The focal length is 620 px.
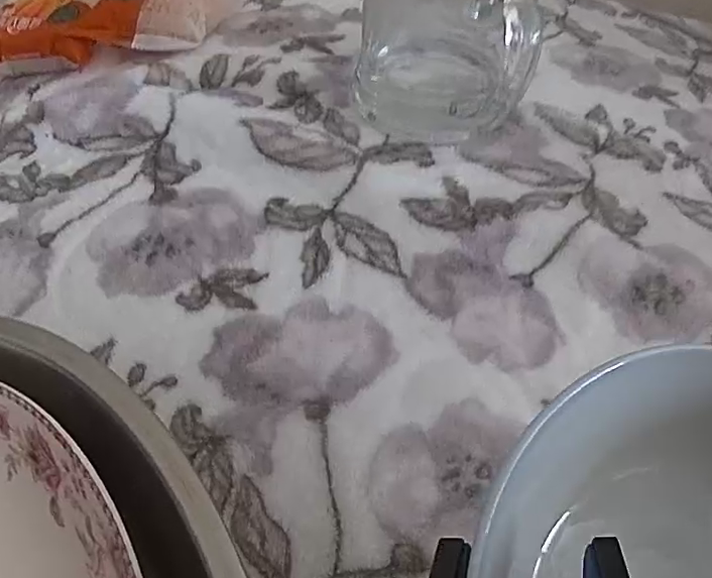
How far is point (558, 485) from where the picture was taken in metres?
0.123

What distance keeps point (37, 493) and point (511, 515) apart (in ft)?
0.434

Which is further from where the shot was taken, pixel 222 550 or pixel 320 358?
pixel 320 358

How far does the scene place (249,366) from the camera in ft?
0.720

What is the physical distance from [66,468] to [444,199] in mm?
187

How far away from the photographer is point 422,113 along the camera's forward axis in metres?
0.291

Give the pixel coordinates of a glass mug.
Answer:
(455,18)

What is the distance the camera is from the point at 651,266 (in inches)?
9.68

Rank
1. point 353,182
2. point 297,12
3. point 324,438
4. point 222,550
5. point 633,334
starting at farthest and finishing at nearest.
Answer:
1. point 297,12
2. point 353,182
3. point 633,334
4. point 324,438
5. point 222,550

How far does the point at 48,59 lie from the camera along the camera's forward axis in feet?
1.114

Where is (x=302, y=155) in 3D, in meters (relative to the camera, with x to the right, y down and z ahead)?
(-0.027, -0.062, 0.286)

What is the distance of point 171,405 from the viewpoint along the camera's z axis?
21.0 centimetres

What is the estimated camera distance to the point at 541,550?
4.85 inches

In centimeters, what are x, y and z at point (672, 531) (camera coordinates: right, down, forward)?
(7.5, 5.8, 12.6)

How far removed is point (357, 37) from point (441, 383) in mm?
242

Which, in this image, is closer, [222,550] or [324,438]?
[222,550]

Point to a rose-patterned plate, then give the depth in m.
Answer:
[21,442], 0.157 m

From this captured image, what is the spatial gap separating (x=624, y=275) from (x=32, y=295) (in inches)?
9.94

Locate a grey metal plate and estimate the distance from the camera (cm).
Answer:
[122, 401], 15.3 cm

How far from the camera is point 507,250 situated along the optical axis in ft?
0.832
